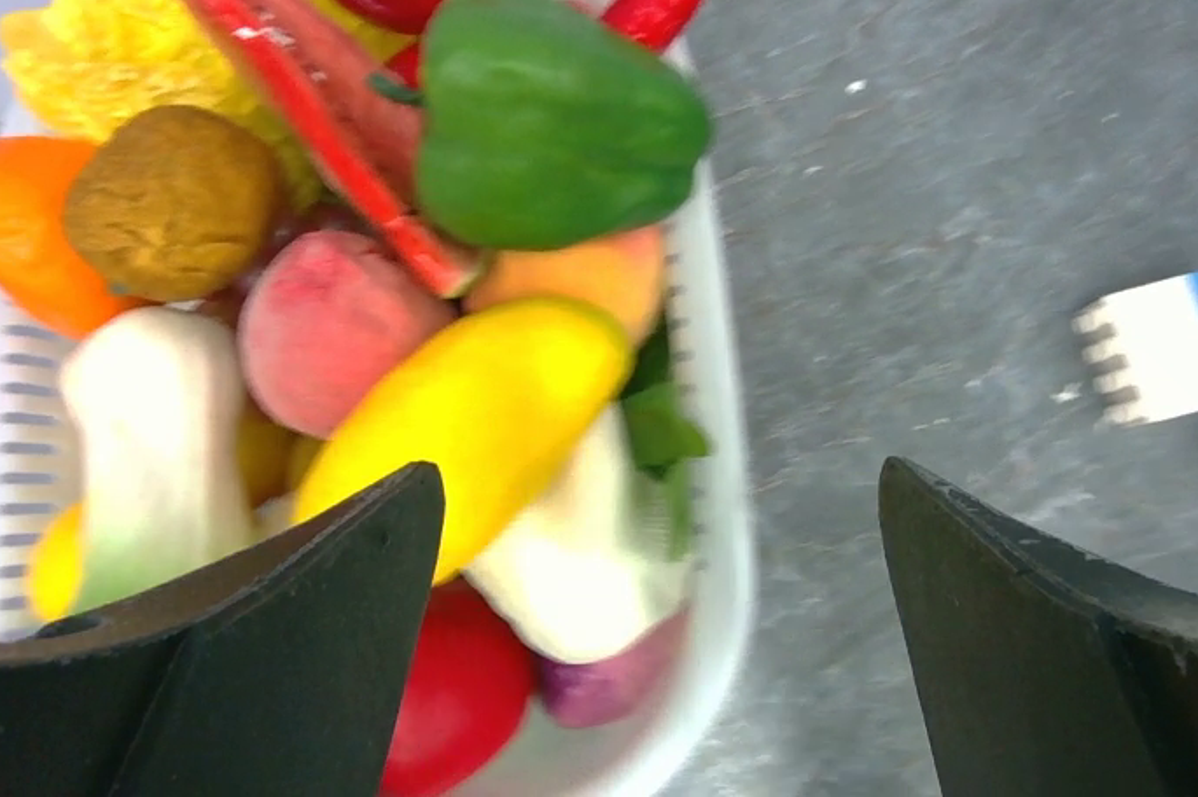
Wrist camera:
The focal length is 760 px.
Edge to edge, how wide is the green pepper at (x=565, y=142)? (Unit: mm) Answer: 84 mm
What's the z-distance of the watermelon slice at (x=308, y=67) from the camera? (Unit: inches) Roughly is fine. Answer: 9 in
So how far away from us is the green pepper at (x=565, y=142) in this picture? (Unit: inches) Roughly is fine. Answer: 8 in
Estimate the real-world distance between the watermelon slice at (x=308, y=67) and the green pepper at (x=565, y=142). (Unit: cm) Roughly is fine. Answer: 10 cm
